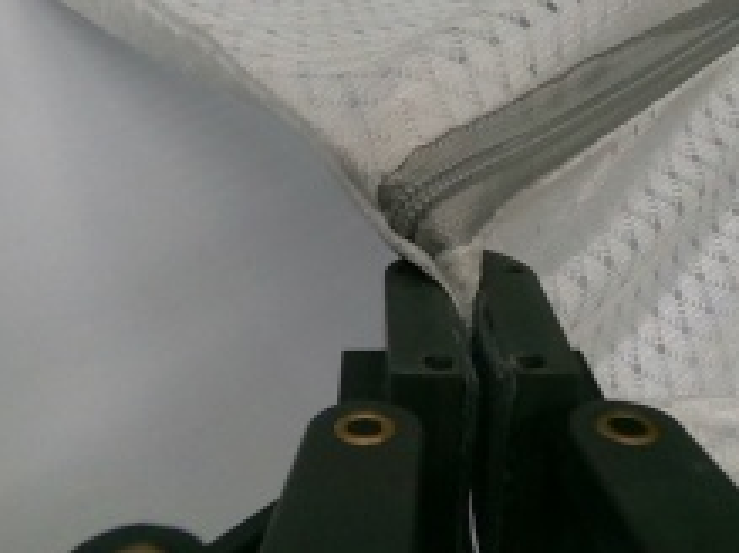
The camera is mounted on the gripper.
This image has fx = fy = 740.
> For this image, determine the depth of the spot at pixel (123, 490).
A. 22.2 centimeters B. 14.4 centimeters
B. 14.4 centimeters
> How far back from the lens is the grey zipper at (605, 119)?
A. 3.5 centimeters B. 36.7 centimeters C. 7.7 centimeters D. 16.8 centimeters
D. 16.8 centimeters
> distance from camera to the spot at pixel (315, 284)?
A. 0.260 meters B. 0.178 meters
B. 0.178 meters
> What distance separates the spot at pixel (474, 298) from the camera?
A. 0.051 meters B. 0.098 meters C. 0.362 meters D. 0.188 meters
B. 0.098 meters
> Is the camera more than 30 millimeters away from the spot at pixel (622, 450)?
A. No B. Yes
B. Yes
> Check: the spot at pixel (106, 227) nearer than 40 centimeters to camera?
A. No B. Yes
B. Yes
